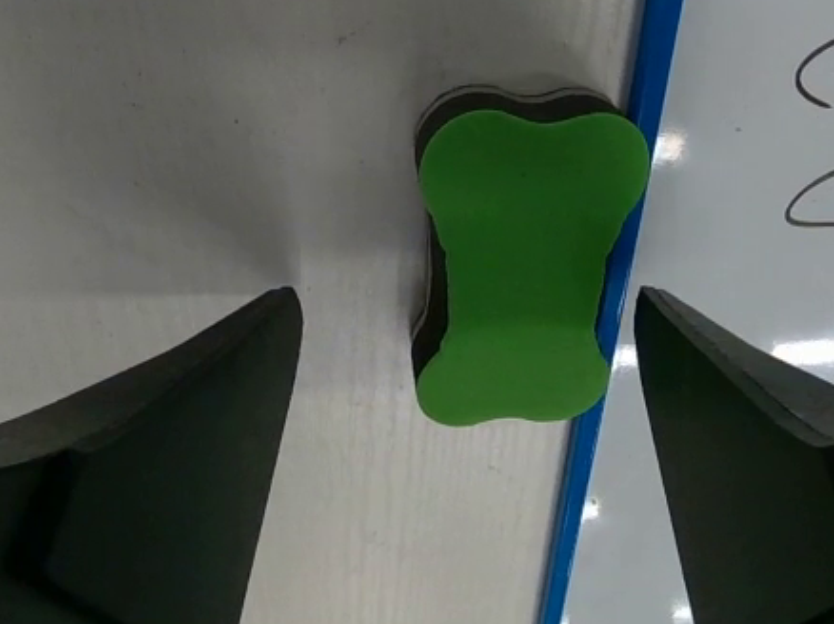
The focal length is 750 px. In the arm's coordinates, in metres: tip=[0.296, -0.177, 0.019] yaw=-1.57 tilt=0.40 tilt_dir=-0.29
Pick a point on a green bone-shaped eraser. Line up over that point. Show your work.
Green bone-shaped eraser: at (516, 274)
Going straight down, the gripper lands at: (465, 305)
Error right in the picture ≈ 0.009 m
Error up in the picture ≈ 0.011 m
Picture right, in the arm's axes = (cos(yaw), sin(yaw)) = (cos(-1.57), sin(-1.57)) = (0.001, -1.000)
Picture up, in the arm's axes = (-sin(yaw), cos(yaw)) = (1.000, 0.001)
Move = error right × picture right + error up × picture up = 0.009 × (0.001, -1.000) + 0.011 × (1.000, 0.001) = (0.011, -0.009) m
Target = tip + move = (0.296, -0.177) + (0.011, -0.009) = (0.307, -0.186) m
Distance to move = √(0.011² + (-0.009)²) = 0.014 m
Lined up already (within 0.02 m)? 0.014 < 0.02, so yes
